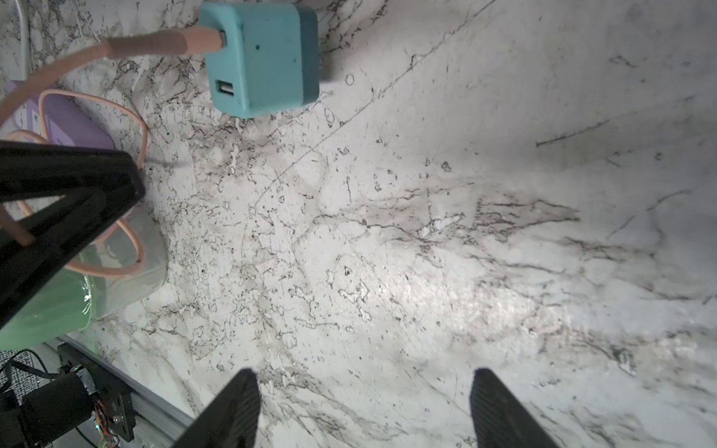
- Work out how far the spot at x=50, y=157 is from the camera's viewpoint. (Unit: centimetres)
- The camera is 10.5 cm from the spot at x=50, y=157.
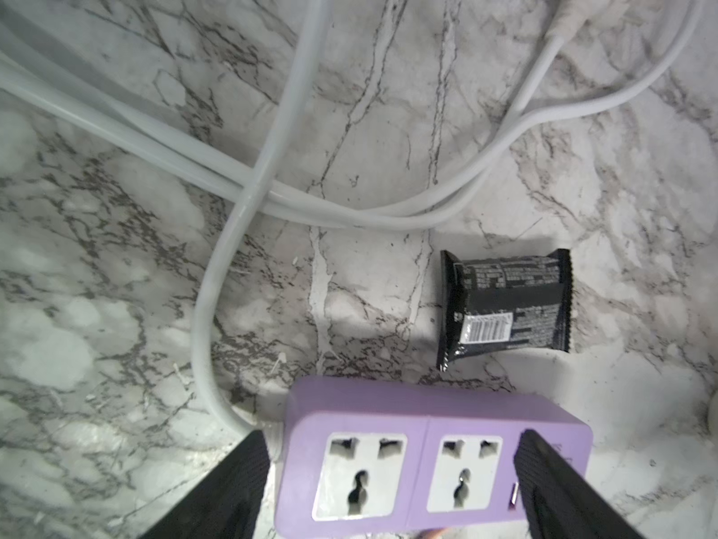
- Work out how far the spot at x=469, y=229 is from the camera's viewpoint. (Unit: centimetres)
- The camera is 15.0 cm from the spot at x=469, y=229.
